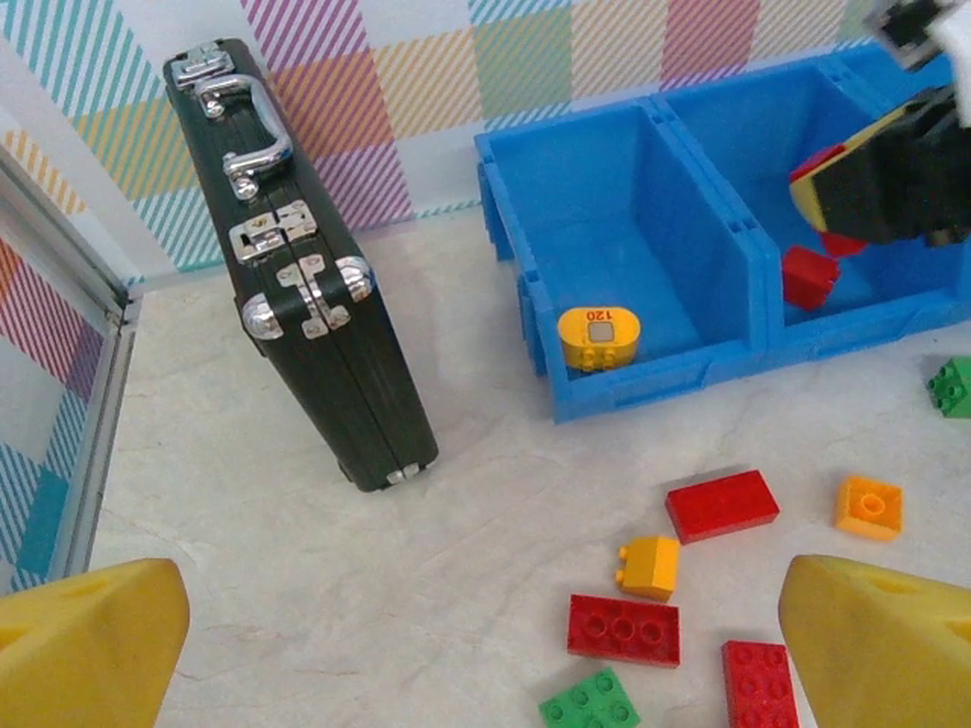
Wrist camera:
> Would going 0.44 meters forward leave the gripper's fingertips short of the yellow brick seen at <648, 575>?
no
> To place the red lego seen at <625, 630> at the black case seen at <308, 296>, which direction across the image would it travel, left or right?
left
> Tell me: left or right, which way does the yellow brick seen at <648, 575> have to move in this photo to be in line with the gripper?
left
